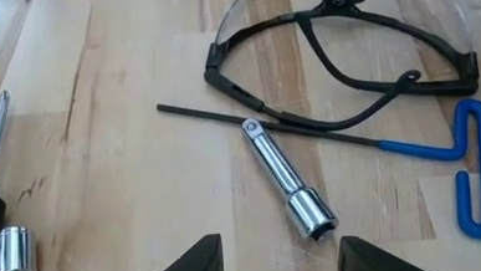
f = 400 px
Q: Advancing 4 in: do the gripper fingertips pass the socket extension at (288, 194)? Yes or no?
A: yes
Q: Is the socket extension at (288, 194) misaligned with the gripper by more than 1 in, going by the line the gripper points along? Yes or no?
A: no
